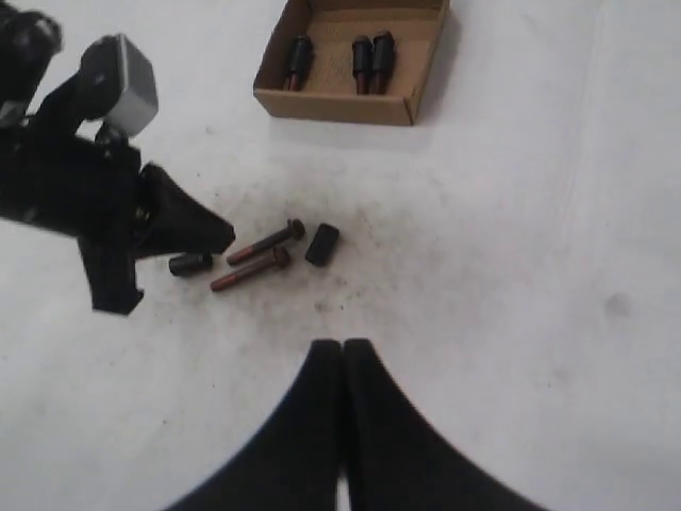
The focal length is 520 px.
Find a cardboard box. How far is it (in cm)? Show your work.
Position in the image: (332, 104)
Edge pixels: (263, 55), (431, 63)
Size in the image = sqrt((431 - 263)^2 + (63 - 55)^2) = 168 px
Actual size ≈ 16.7 cm
Distance = focal length * actual size / size in the image = 520 * 16.7 / 168 = 51.7 cm
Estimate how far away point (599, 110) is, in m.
0.430
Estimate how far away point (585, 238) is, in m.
0.387
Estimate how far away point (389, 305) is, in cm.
40.8
